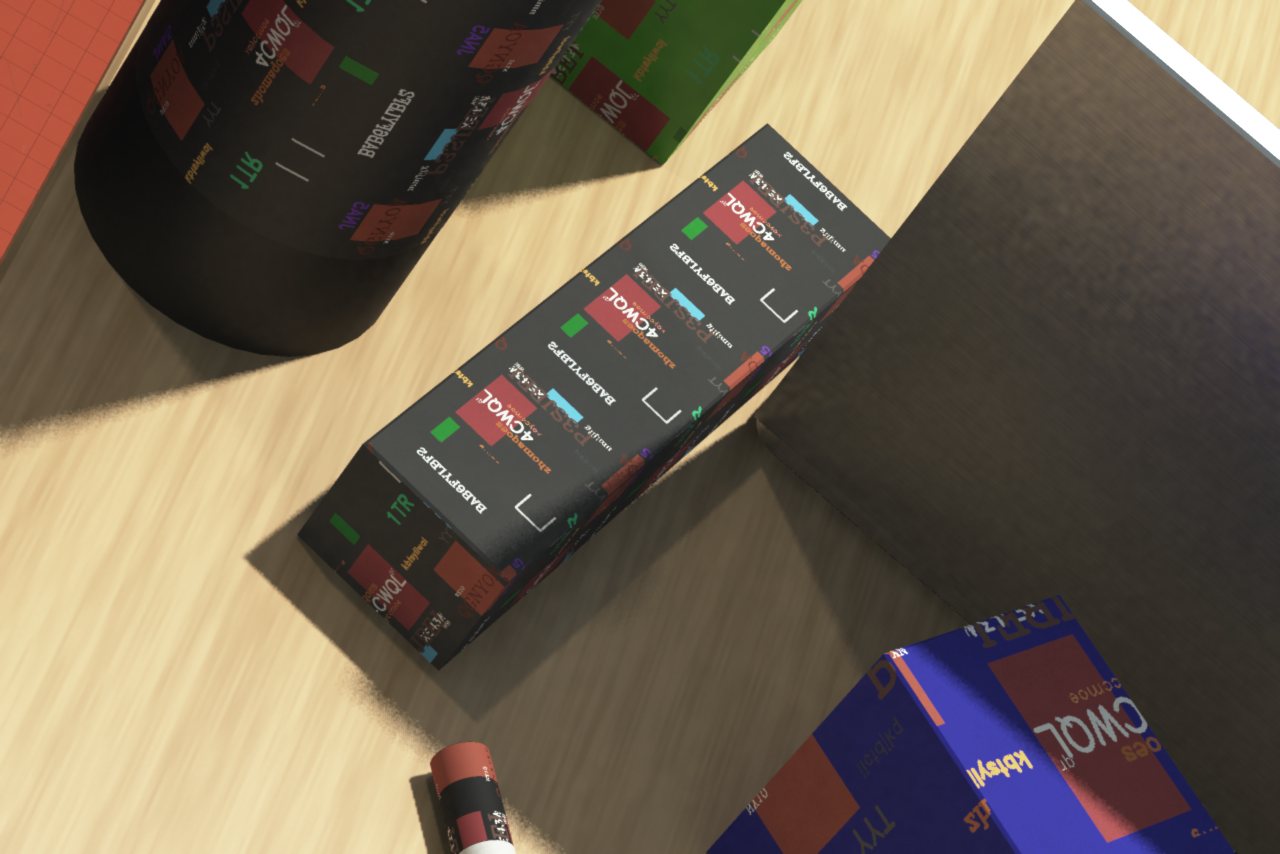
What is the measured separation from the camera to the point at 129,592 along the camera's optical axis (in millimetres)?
1116

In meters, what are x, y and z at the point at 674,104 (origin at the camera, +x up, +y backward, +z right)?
(0.086, -1.278, 0.009)

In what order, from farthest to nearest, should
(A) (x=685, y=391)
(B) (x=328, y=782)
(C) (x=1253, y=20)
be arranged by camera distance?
(C) (x=1253, y=20) > (A) (x=685, y=391) > (B) (x=328, y=782)

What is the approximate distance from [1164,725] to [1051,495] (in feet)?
0.251

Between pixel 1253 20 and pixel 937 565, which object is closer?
pixel 937 565

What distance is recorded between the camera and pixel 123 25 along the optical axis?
2.253m

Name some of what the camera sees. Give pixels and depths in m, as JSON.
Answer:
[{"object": "box", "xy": [591, 396], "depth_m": 1.168}]

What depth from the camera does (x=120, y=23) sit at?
2.253 m

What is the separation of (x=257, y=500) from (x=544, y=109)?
180 millimetres

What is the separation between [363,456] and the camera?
112.6cm

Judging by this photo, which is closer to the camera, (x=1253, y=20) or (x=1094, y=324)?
(x=1094, y=324)

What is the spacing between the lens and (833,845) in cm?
111.3

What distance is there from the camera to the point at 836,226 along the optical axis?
1.249 meters

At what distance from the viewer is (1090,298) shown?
1.119m

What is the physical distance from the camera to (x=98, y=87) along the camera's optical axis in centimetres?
121.3

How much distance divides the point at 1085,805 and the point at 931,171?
30.1cm

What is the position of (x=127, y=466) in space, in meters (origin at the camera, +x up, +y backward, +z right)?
(-0.009, -1.139, -0.122)

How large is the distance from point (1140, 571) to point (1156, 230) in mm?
123
